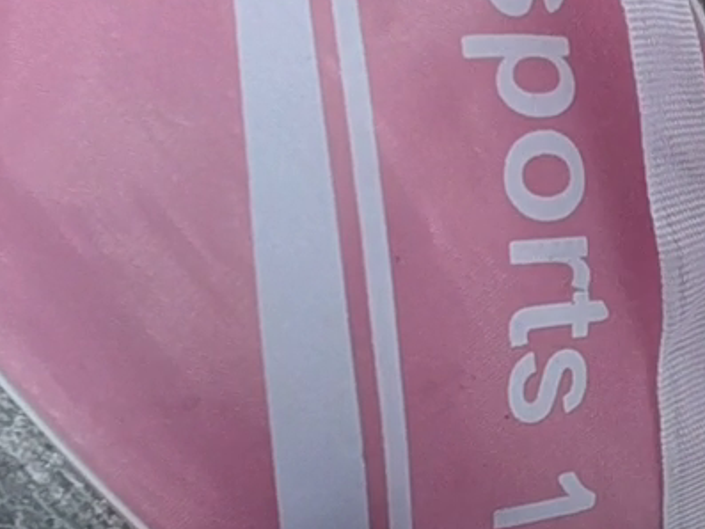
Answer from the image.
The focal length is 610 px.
* **the spot at pixel 487,476 distance to camera:** 9.3cm
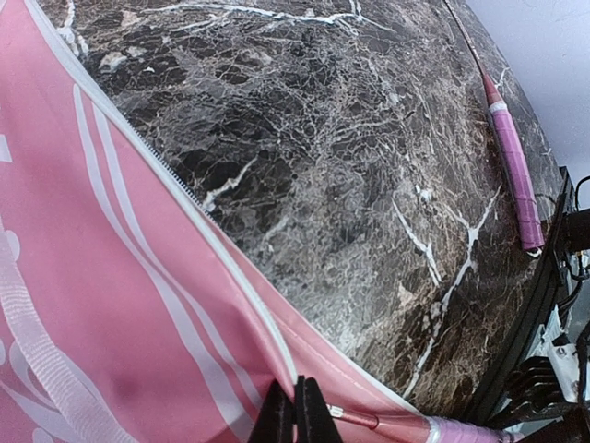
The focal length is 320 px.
* **the spot at pixel 401,191 distance to camera:** 20.8cm
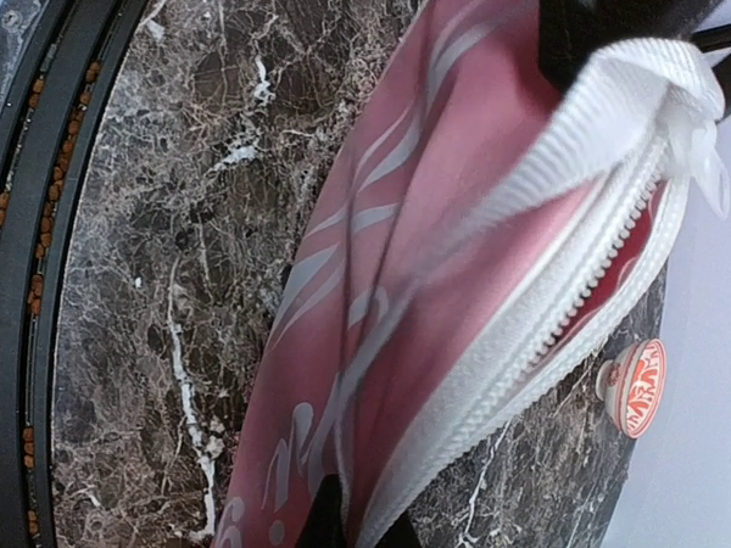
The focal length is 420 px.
* **the spot at pixel 109,463 distance to camera:** 18.7cm
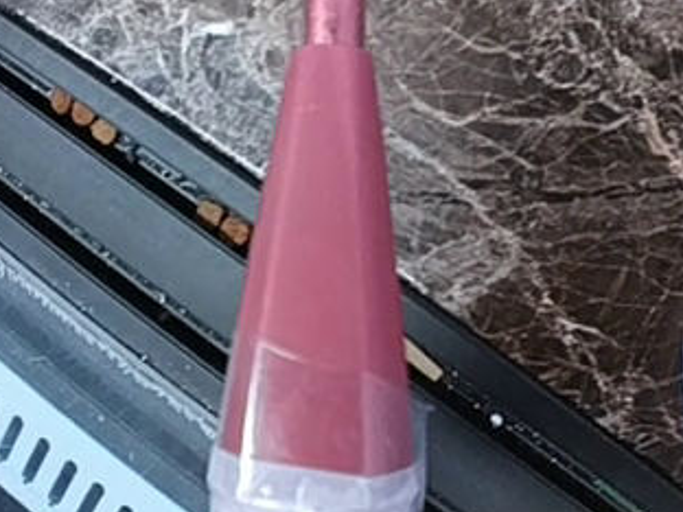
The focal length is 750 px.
* **the spot at pixel 241,377 distance to camera:** 7.5cm
